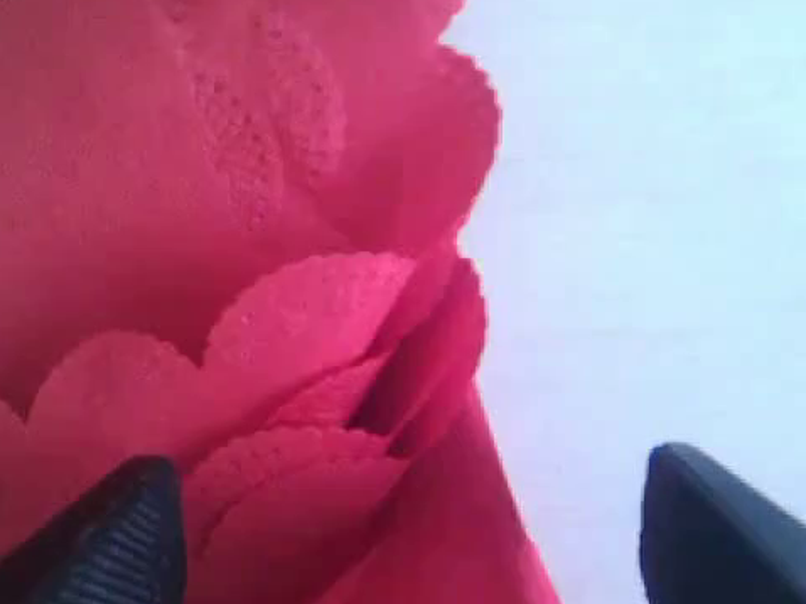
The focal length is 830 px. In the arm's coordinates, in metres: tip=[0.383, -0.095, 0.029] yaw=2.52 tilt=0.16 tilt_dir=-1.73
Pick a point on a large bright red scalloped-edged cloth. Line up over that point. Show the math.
Large bright red scalloped-edged cloth: pixel (179, 147)
Spot straight below the gripper: (416, 449)
Error right in the image ~ -0.044 m
Error up in the image ~ 0.049 m
Image right, in the arm's axes = (cos(yaw), sin(yaw)) = (cos(2.52), sin(2.52)) = (-0.813, 0.582)
Image up, in the arm's axes = (-sin(yaw), cos(yaw)) = (-0.582, -0.813)
Move = error right * image right + error up * image up = -0.044 * (-0.813, 0.582) + 0.049 * (-0.582, -0.813) = (0.007, -0.065) m
New position = tip + move = (0.383, -0.095) + (0.007, -0.065) = (0.390, -0.160) m
Distance to move = sqrt(0.007**2 + (-0.065)**2) = 0.065 m
Lined up to begin with (within 0.02 m)? 0.065 >= 0.02, so no
